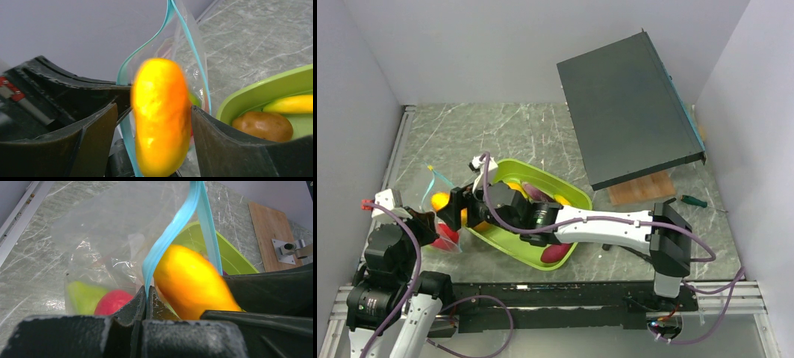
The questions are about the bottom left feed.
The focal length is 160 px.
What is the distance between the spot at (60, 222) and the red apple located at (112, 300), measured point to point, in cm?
~26.2 cm
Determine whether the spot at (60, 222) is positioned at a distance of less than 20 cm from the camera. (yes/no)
No
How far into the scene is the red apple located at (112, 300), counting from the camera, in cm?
~23.0 cm
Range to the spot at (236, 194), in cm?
~66.8 cm
